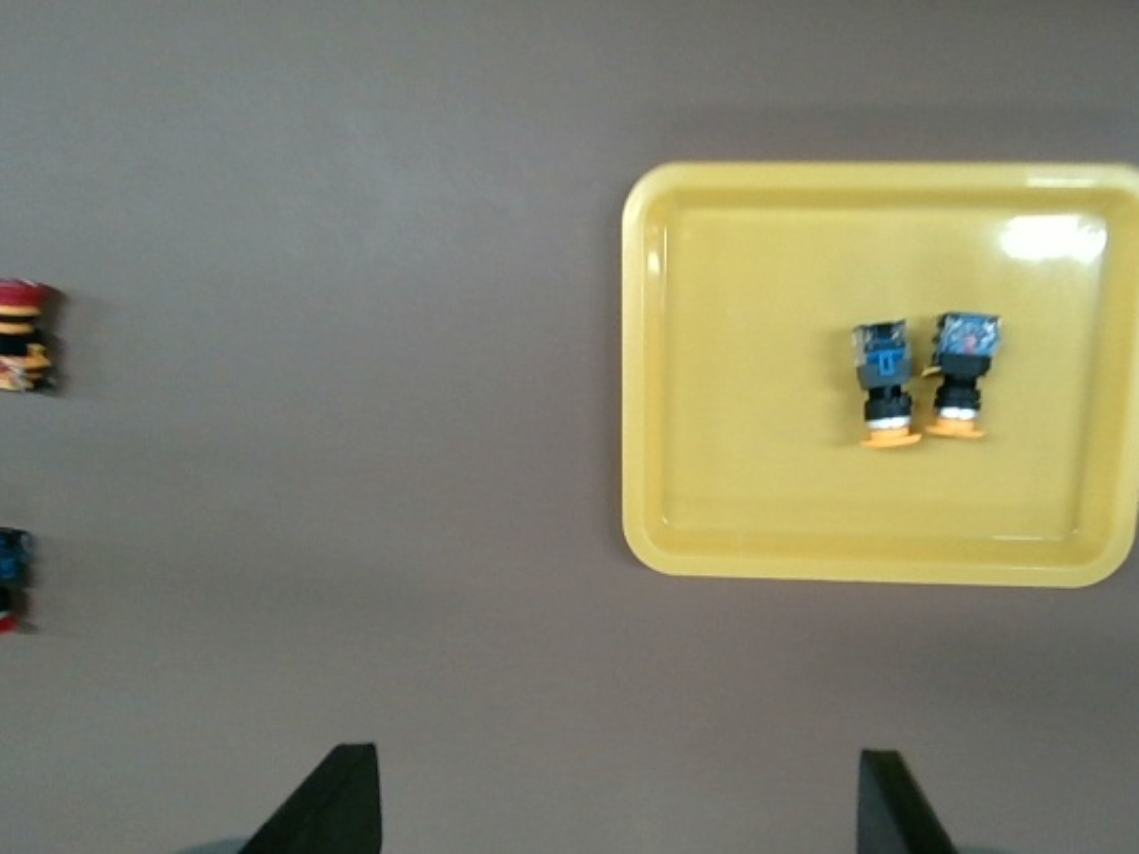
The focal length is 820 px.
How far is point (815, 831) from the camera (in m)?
0.600
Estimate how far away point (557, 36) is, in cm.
51.6
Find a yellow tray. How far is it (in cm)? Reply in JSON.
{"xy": [697, 342], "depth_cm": 54.8}
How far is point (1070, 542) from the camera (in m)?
0.550
